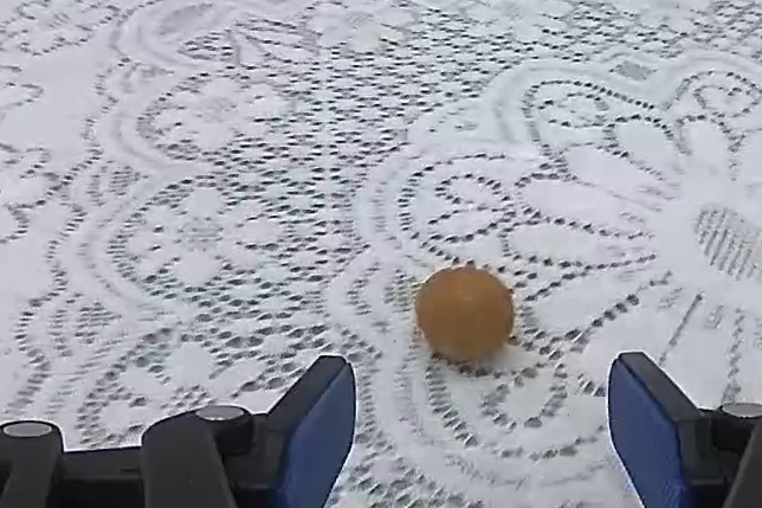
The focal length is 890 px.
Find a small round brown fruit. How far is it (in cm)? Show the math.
Position in the image: (464, 316)
Endpoints: (456, 265), (474, 365)
Span in pixels = sqrt((474 - 456)^2 + (365 - 265)^2) = 102 px
Actual span ≈ 2.8 cm
Distance from the camera = focal length * actual span / span in pixels = 890 * 2.8 / 102 = 24.4 cm
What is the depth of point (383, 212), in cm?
29.8
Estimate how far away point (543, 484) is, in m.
0.214
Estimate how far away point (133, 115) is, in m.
0.339
